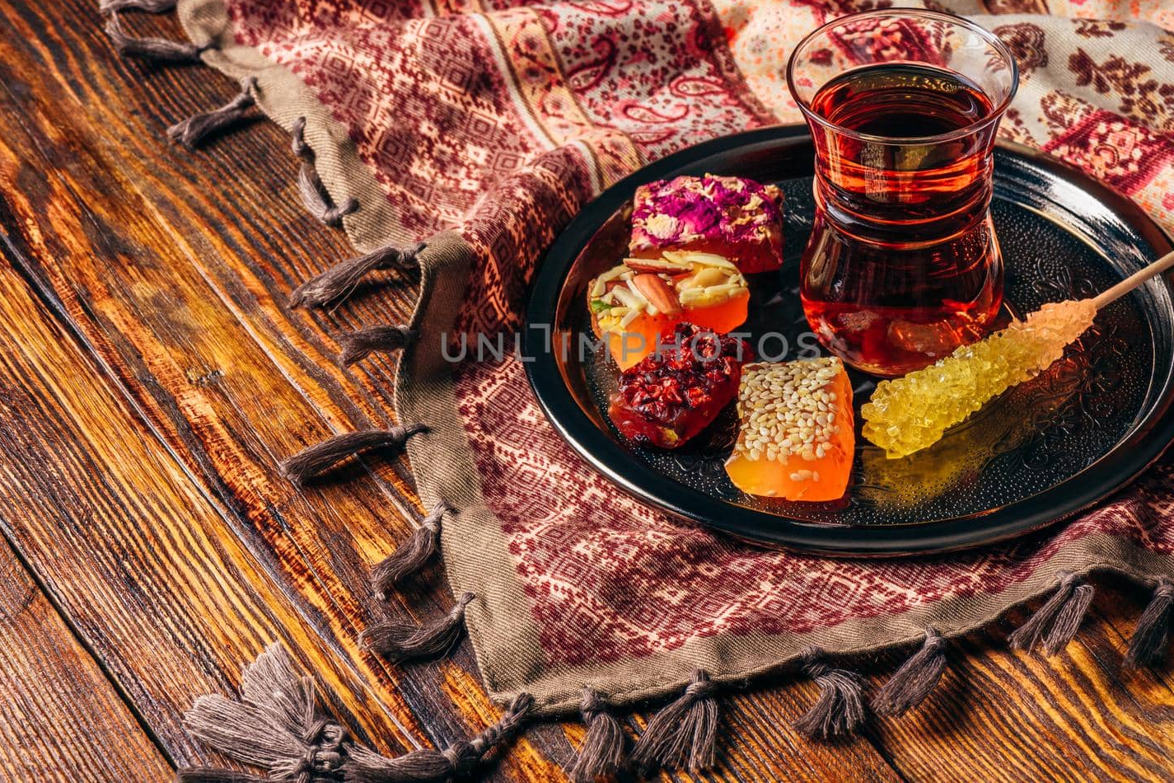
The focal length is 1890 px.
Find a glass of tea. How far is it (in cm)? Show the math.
Location: (901, 185)
Edges: (898, 375), (904, 11)
Size in the image = sqrt((904 - 898)^2 + (375 - 11)^2) = 364 px
Physical size: about 13.2 cm
Distance = focal length * physical size / size in the image = 1890 * 13.2 / 364 = 68.5 cm
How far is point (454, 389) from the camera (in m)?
0.719
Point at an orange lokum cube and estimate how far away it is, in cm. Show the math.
Location: (794, 431)
Edges: (786, 499), (803, 360)
Size in the image = sqrt((803 - 786)^2 + (499 - 360)^2) = 140 px
Physical size: about 4.8 cm
Distance = focal length * physical size / size in the image = 1890 * 4.8 / 140 = 64.8 cm
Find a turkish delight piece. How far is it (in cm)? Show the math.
Location: (664, 301)
Edges: (591, 320), (746, 280)
Size in the image = sqrt((746 - 591)^2 + (320 - 280)^2) = 160 px
Physical size: about 5.9 cm
Distance = focal length * physical size / size in the image = 1890 * 5.9 / 160 = 69.7 cm
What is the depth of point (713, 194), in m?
0.728
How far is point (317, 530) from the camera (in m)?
0.680
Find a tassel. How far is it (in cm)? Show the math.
Location: (343, 450)
Edges: (280, 471), (423, 424)
Size in the image = sqrt((423 - 280)^2 + (471 - 424)^2) = 151 px
Physical size: about 5.5 cm
Distance = focal length * physical size / size in the image = 1890 * 5.5 / 151 = 68.8 cm
